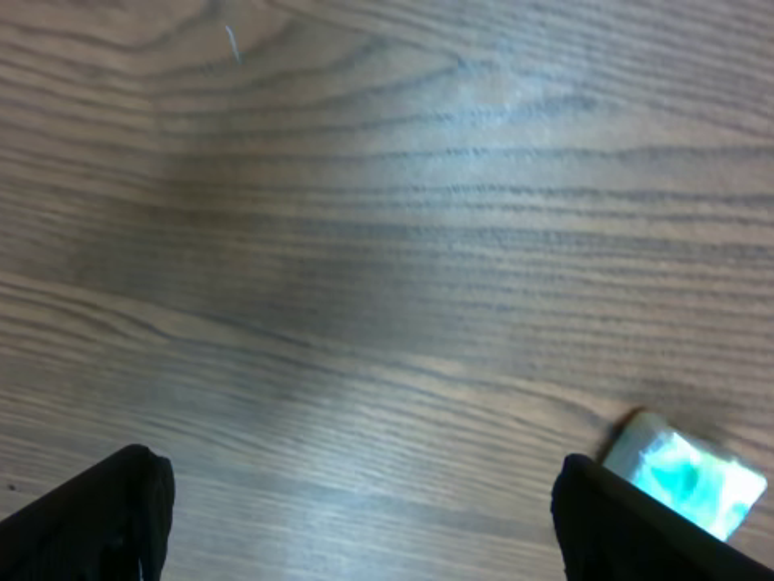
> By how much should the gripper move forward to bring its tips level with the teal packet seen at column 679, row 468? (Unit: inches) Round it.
4in
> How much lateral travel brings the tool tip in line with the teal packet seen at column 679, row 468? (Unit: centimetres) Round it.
13cm right
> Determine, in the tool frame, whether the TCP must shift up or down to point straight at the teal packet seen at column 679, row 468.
down
